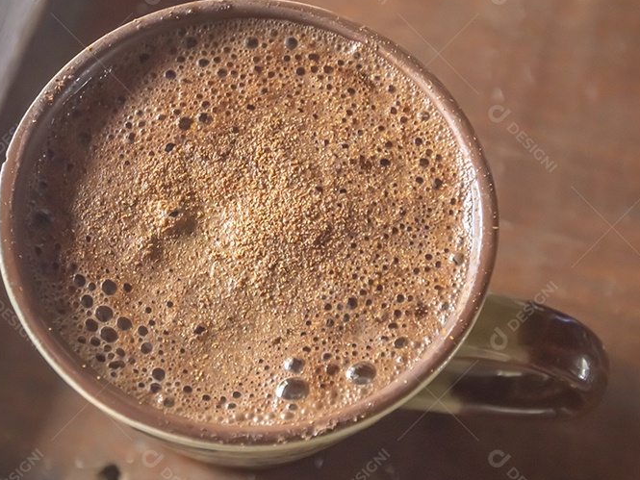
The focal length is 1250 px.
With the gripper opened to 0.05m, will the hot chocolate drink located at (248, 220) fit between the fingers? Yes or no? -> no
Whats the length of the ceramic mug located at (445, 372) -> approx. 0.112m
